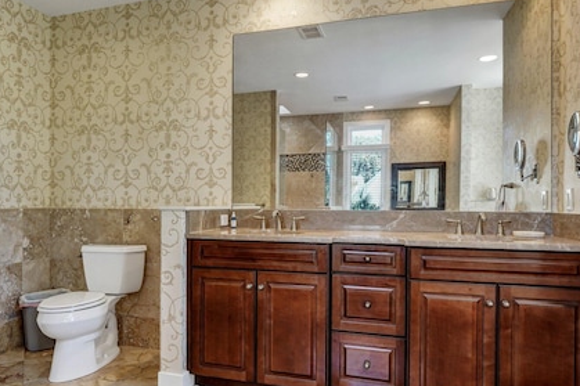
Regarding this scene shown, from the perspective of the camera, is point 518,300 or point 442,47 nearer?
point 518,300

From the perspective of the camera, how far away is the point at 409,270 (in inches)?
81.1

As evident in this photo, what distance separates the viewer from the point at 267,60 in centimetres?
283

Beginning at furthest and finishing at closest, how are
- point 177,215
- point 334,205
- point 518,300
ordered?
point 334,205
point 177,215
point 518,300

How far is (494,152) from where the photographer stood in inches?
98.9

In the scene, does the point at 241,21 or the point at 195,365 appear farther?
the point at 241,21

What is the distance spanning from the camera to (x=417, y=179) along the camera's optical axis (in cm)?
260

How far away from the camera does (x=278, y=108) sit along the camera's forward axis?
9.28 ft

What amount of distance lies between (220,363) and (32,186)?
2053 millimetres

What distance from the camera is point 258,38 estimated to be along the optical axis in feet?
9.23

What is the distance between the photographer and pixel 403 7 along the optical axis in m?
2.61

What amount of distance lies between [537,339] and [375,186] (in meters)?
1.15

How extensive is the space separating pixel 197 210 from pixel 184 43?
1307mm

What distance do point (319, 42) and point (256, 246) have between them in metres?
1.42

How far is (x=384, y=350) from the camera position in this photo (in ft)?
6.78

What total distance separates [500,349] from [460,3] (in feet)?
6.25

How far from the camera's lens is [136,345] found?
9.78 feet

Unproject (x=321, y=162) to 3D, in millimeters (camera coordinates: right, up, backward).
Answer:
(194, 194, -2722)

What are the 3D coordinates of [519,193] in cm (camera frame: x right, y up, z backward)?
(127, 0, -246)

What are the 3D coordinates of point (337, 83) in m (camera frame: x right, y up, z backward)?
(0.29, 0.70, -2.74)

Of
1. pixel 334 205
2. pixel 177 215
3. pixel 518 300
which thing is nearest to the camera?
pixel 518 300

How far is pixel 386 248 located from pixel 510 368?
729mm

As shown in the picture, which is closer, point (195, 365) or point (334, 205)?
point (195, 365)
